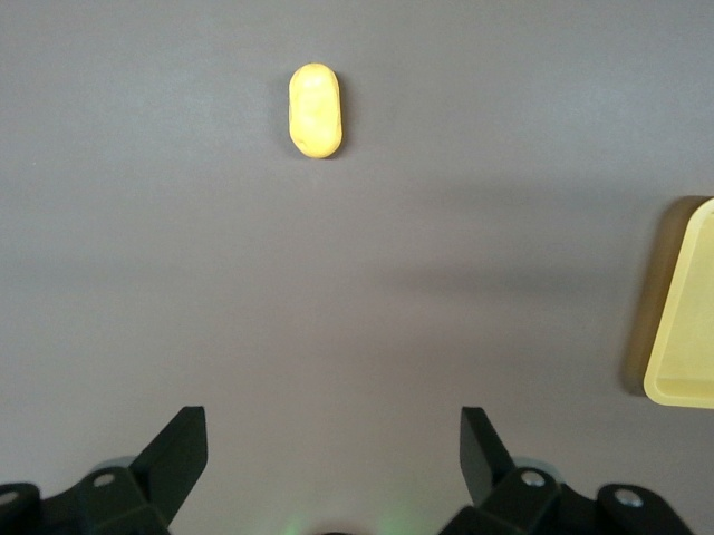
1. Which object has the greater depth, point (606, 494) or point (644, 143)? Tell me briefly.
The more distant is point (644, 143).
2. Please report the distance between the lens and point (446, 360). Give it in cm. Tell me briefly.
I'd say 51 cm.
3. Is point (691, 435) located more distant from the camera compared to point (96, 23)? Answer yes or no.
yes
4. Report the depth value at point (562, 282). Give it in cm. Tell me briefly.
Depth: 48 cm.
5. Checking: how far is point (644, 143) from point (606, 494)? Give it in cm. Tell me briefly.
45 cm or so.
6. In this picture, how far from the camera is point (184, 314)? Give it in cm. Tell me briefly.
Point (184, 314) sits about 51 cm away.
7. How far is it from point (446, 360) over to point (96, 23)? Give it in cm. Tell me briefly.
The distance is about 52 cm.
